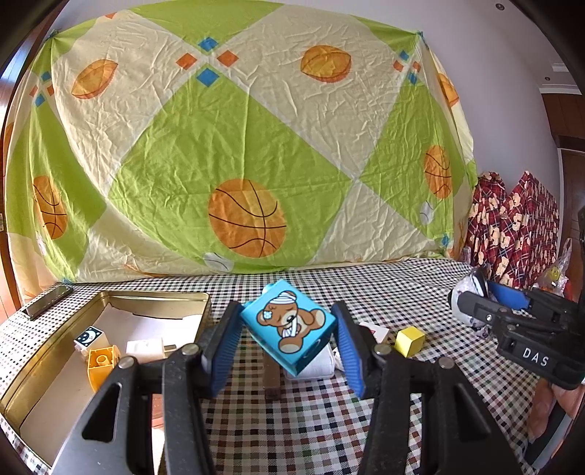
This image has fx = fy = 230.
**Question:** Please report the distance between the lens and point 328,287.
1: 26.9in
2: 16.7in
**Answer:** 2

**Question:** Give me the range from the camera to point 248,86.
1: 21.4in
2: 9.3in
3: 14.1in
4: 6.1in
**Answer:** 3

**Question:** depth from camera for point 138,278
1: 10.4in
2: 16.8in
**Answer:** 2

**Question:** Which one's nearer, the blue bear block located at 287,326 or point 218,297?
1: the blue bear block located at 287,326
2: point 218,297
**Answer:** 1

